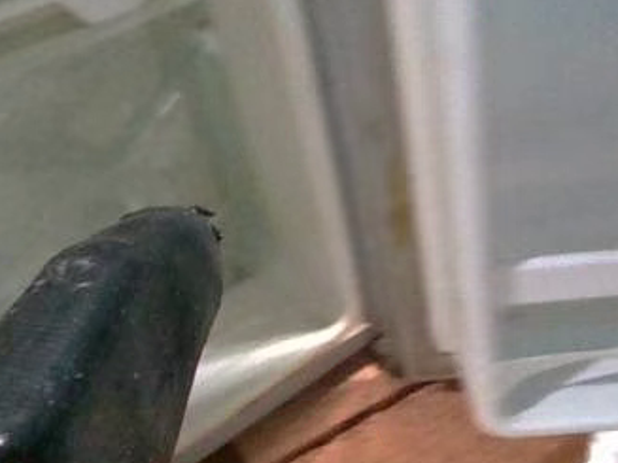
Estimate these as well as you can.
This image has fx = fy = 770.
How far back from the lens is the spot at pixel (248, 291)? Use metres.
0.556

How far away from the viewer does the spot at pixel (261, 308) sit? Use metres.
0.543

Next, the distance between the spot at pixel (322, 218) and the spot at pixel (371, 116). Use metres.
0.115

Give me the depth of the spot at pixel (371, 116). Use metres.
0.360

